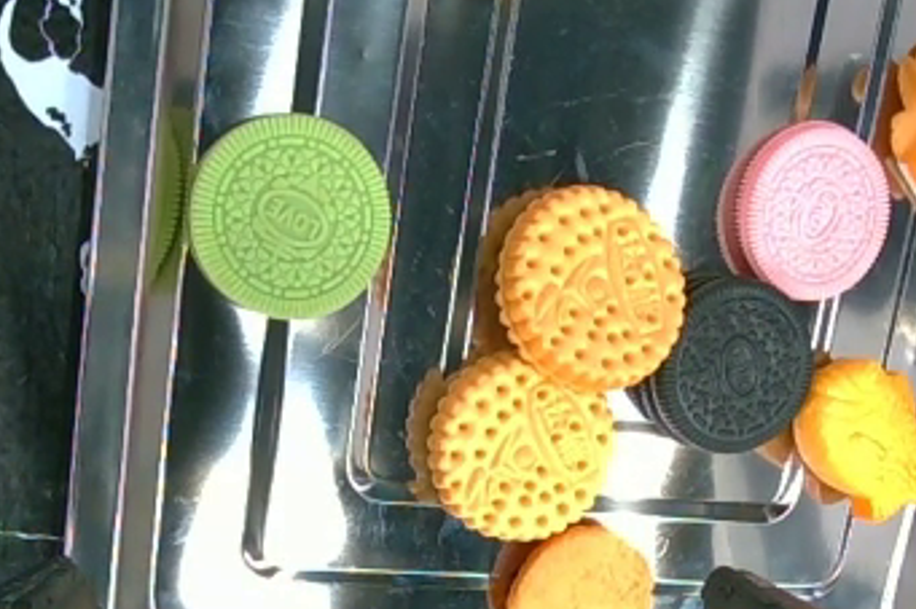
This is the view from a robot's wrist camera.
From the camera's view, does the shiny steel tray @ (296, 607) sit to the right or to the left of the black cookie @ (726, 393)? Left.
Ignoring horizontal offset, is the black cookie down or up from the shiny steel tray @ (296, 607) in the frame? Up.
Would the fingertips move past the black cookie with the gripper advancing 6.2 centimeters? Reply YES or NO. NO.
